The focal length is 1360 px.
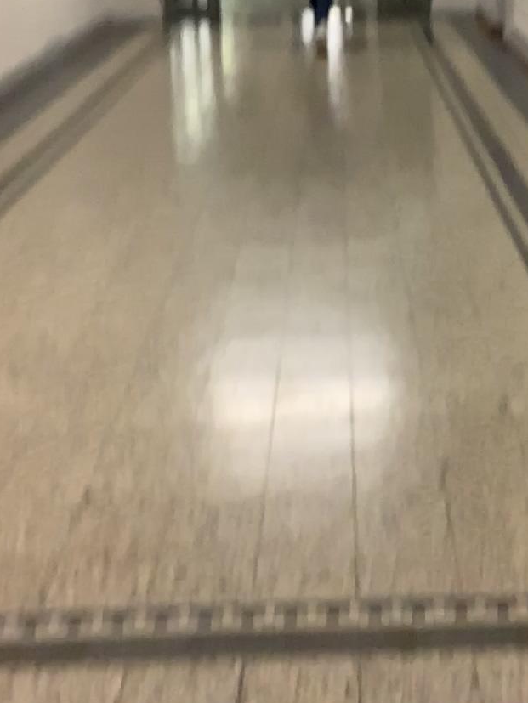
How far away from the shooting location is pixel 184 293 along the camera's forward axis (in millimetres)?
4488

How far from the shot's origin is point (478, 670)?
7.76ft

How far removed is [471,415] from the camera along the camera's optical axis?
341 centimetres

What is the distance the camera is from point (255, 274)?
183 inches

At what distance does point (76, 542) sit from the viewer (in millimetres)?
2886

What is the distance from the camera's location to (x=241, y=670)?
94.9 inches

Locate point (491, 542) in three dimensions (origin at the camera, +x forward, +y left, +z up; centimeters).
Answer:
(279, -46, -39)

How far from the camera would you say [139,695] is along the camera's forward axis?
2.37 meters

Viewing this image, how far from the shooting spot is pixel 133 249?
503 centimetres

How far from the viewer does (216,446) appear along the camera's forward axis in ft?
10.8
